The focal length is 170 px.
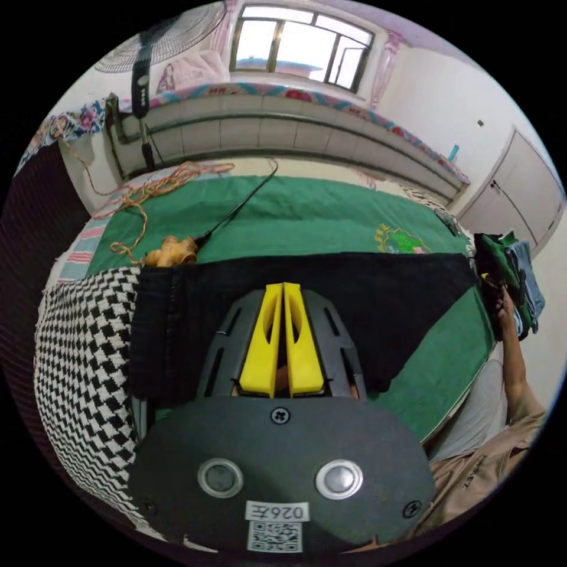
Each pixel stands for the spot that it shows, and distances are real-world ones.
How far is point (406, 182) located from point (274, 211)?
148.1cm

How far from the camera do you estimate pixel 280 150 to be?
776mm

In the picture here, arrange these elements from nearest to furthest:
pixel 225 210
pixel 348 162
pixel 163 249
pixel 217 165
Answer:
pixel 163 249 → pixel 225 210 → pixel 217 165 → pixel 348 162

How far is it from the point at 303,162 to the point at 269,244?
503mm

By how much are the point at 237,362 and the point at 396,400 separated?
28.9cm

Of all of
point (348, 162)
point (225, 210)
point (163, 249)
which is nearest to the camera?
point (163, 249)

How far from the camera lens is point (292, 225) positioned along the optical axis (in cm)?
35.7

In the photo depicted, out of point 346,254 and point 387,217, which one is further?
point 387,217

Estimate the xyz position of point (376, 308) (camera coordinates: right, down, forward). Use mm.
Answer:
(158, 35, 266)

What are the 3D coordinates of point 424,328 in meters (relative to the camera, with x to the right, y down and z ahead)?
(0.286, 0.083, 0.267)

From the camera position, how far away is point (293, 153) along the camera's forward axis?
31.27 inches

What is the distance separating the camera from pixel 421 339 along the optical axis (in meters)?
0.256

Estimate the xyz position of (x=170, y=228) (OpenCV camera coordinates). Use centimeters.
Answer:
(-25.9, -13.4, 30.7)

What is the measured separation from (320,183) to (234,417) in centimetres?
54.9

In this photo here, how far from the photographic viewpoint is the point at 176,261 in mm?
245

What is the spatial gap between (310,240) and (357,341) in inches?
8.52

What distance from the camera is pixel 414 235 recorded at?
431 millimetres

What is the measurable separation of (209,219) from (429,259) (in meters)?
0.592

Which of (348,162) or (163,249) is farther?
(348,162)

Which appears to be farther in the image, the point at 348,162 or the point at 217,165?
the point at 348,162

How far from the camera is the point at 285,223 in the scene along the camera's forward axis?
0.358m

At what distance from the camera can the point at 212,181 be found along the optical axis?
38.7 centimetres

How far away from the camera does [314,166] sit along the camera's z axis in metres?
0.545
